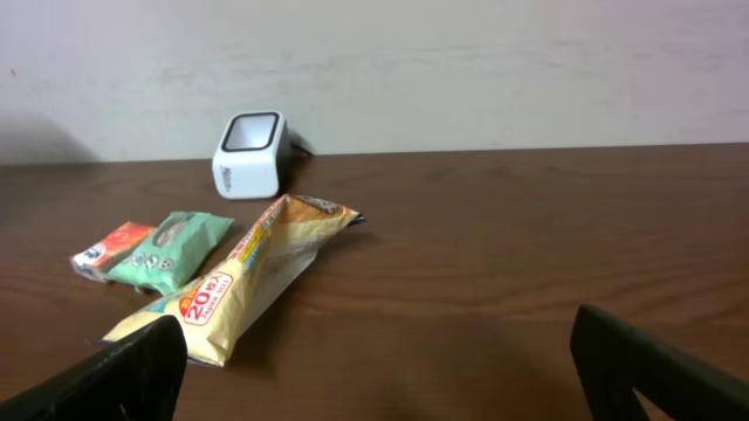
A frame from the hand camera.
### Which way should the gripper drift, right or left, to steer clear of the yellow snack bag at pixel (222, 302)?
Right.

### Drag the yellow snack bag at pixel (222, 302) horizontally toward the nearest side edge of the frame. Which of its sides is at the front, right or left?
Left.

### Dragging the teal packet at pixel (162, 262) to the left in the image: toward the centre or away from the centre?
Away from the centre.

